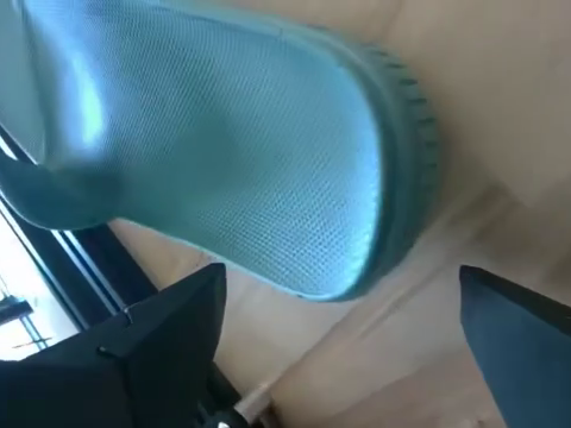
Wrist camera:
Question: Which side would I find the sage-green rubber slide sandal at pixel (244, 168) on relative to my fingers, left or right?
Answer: left

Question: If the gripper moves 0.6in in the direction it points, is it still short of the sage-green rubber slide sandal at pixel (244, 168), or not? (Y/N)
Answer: Y

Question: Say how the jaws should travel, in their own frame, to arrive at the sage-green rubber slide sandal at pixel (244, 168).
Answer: left 1.3in, up 1.1in, forward 1.2in

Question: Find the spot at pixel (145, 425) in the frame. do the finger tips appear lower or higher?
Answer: higher

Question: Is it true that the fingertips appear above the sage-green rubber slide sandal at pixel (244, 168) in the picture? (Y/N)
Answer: N

